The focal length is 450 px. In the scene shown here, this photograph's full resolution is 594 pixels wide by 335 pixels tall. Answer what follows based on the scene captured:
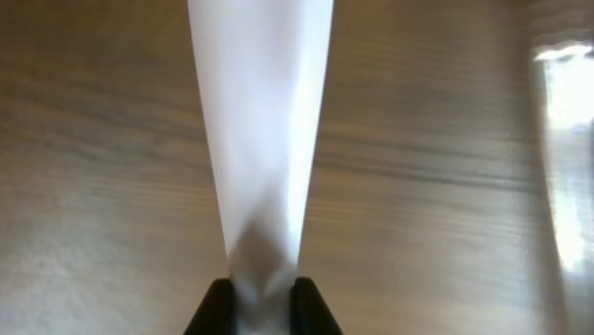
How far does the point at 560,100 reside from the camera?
154 millimetres

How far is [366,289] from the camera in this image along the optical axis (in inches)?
7.54

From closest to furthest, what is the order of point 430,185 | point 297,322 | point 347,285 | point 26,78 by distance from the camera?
point 297,322, point 26,78, point 430,185, point 347,285

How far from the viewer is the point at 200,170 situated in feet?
0.534

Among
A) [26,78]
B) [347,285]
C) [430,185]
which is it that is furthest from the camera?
[347,285]

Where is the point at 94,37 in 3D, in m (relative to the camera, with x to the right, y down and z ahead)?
(-0.066, -0.043, 0.139)

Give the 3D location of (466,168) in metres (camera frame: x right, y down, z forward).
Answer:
(0.061, 0.000, 0.165)

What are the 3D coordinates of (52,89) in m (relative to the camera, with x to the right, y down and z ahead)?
(-0.085, -0.027, 0.147)

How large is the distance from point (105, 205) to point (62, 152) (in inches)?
1.03

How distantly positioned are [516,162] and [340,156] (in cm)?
6.3

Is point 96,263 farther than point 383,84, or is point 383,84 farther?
point 96,263

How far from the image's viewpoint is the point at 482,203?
17.2 centimetres

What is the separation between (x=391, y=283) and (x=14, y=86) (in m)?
0.163

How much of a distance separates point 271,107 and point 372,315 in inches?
5.68

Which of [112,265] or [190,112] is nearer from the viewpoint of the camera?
[190,112]

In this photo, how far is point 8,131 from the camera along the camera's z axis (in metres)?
0.153

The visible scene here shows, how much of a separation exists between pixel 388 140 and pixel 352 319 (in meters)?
0.086

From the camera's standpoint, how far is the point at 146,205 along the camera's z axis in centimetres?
16.9

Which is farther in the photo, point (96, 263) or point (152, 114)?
point (96, 263)

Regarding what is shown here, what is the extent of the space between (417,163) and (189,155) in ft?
0.271

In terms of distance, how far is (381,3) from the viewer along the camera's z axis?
0.450ft

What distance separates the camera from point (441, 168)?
0.165 m

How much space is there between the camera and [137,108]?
15.1cm
